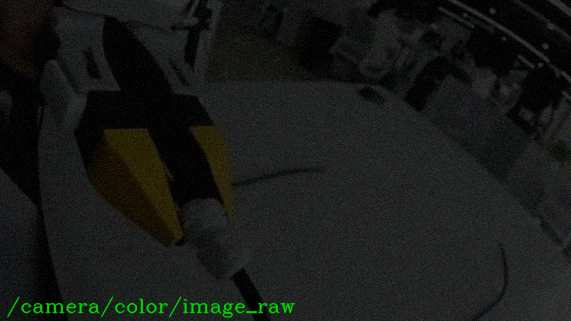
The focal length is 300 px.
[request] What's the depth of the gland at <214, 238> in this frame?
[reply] Approximately 10.4cm
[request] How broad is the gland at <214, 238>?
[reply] Approximately 1.5cm
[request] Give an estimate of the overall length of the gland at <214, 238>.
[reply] Approximately 3.1cm
